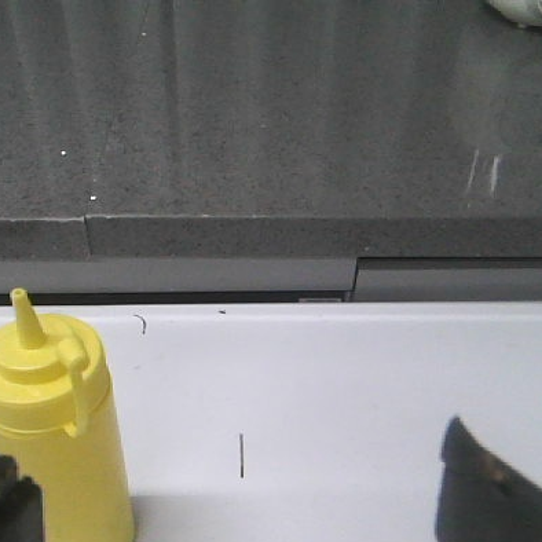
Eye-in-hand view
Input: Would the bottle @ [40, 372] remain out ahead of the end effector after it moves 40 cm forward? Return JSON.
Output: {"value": false}
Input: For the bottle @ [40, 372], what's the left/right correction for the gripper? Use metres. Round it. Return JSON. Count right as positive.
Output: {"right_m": -0.08}
